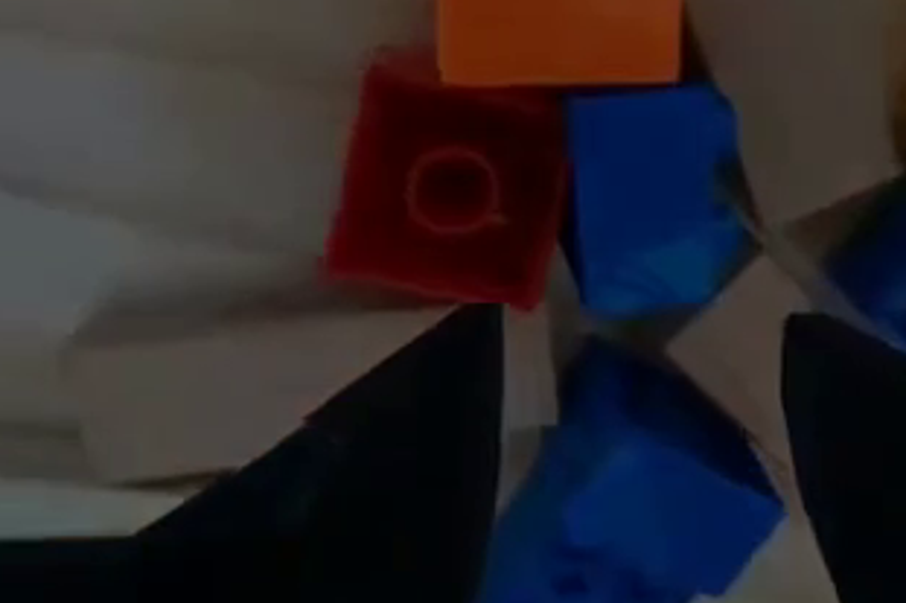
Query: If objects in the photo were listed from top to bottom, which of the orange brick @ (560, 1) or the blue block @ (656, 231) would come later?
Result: the blue block
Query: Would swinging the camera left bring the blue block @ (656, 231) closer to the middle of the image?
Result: no
